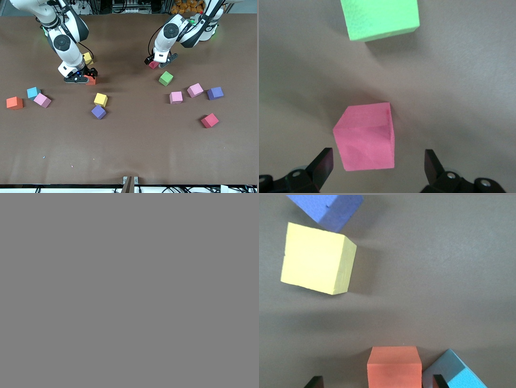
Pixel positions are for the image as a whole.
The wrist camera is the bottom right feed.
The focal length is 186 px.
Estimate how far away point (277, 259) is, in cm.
25.0
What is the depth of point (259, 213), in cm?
24.3
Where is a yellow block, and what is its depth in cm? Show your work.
Location: (318, 258)
Edges: (310, 289), (323, 230)
Size in the image = √((323 - 310)² + (289 - 230)²) = 60 px
Real size ≈ 6.2 cm
Depth = focal length × real size / size in the image = 186 × 6.2 / 60 = 19.2 cm
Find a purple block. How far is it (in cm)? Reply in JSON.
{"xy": [325, 208], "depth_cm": 18.5}
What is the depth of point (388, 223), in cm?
24.2
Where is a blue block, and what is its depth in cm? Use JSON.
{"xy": [461, 382], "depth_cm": 20.5}
